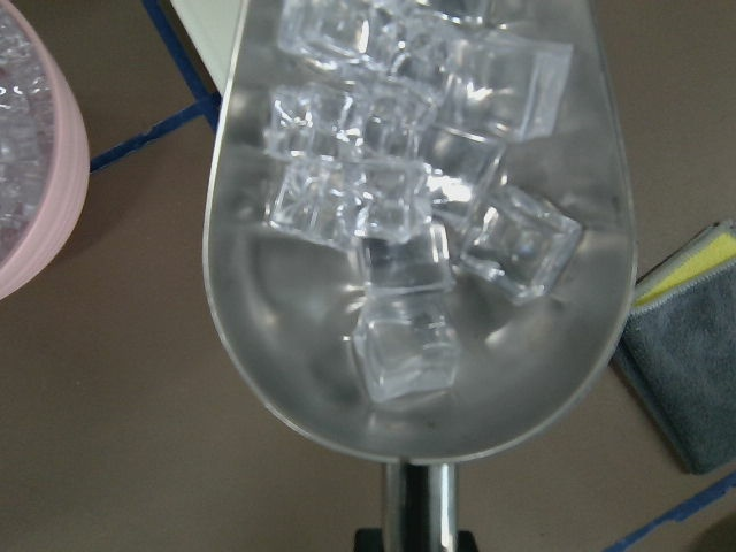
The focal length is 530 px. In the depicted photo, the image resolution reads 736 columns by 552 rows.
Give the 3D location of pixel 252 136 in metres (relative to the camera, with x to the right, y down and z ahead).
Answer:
(-0.039, -0.046, 0.177)

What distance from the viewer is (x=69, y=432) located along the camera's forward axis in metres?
0.35

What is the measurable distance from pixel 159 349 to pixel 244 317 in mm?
217

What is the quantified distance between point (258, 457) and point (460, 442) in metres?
0.24

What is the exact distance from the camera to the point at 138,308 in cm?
35.3

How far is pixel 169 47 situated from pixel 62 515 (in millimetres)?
319

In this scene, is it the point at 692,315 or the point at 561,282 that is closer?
the point at 561,282

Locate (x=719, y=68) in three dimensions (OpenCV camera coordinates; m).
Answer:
(0.244, -0.144, 0.369)

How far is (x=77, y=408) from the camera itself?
13.68 inches

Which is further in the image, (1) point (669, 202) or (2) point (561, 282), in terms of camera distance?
(1) point (669, 202)

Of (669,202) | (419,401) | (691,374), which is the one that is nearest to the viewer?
(419,401)

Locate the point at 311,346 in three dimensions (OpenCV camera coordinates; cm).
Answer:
(-1.8, 2.2, 16.1)

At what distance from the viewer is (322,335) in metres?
0.16

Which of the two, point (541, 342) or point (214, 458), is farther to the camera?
point (214, 458)

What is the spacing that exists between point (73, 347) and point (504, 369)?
0.30 metres

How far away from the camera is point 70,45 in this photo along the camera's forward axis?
1.198ft

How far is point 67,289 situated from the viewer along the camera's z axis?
1.159 ft

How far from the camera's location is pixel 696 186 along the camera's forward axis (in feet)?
1.19

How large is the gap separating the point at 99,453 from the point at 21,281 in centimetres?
12.6

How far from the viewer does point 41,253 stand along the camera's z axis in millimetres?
286

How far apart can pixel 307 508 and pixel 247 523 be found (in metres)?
0.04

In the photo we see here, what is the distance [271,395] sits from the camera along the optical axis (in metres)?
0.15

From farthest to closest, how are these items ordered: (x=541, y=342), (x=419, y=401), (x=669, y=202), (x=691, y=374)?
(x=669, y=202) > (x=691, y=374) > (x=541, y=342) > (x=419, y=401)
